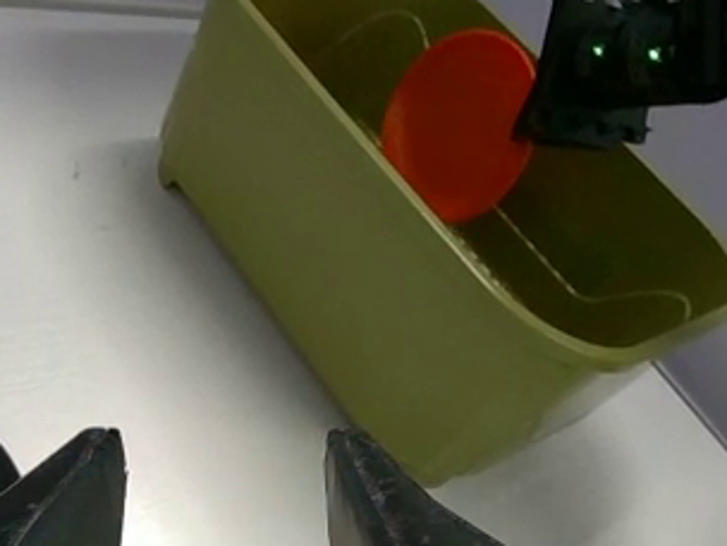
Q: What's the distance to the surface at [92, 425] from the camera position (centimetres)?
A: 50 centimetres.
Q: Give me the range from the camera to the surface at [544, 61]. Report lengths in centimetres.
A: 61 centimetres.
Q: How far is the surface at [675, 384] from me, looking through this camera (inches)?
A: 34 inches.
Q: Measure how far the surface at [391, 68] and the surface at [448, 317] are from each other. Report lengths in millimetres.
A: 349 millimetres.
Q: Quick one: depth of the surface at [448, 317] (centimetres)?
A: 51 centimetres.
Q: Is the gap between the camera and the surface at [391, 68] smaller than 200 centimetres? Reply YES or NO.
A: YES.
